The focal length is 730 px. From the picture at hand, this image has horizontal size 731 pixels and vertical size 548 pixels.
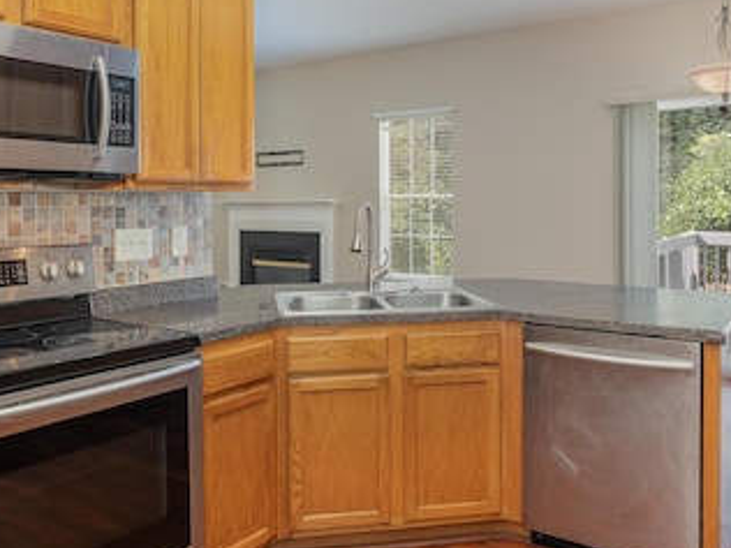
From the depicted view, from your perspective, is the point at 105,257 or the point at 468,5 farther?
the point at 468,5

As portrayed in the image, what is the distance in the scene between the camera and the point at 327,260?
22.4 feet

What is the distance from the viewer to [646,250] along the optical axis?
5116 millimetres

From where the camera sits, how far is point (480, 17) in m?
5.25

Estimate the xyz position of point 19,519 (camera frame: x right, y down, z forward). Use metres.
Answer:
(-0.78, 0.55, 1.72)

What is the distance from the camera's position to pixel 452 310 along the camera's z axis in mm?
2619

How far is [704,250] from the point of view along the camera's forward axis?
5527mm

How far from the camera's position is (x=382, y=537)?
2.72 metres

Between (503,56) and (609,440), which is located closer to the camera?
(609,440)

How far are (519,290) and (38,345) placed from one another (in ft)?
6.40

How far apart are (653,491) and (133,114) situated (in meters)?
2.05

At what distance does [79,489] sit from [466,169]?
4.61 metres

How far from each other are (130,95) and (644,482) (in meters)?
2.05

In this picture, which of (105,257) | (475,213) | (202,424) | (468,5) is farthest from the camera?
(475,213)

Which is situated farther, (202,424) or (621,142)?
(621,142)

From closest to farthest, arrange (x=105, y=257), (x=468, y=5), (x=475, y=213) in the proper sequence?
(x=105, y=257)
(x=468, y=5)
(x=475, y=213)

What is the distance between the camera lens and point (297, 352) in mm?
2536

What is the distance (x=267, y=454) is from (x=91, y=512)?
728 mm

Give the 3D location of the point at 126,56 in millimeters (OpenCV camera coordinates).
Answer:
(-745, -680, 2230)

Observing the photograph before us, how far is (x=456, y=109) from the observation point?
5956 millimetres

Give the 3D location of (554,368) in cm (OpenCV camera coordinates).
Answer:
(65, 32, 257)

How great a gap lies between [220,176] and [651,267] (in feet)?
11.6

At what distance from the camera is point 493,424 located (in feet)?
8.84
